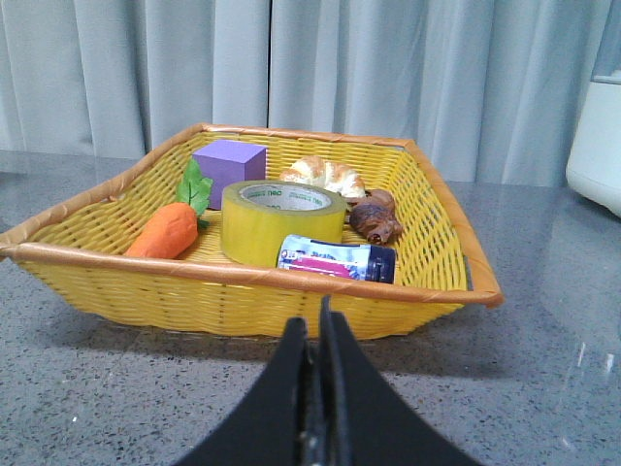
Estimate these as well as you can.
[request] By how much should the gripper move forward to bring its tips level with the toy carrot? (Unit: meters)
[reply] 0.262 m
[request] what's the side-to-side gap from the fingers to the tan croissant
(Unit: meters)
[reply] Right 0.010 m
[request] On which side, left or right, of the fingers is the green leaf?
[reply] Left
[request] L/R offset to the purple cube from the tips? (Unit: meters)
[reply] Left 0.086 m
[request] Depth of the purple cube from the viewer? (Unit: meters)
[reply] 0.490 m
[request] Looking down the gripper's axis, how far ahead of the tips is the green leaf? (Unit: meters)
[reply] 0.345 m
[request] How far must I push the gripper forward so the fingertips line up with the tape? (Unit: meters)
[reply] 0.254 m
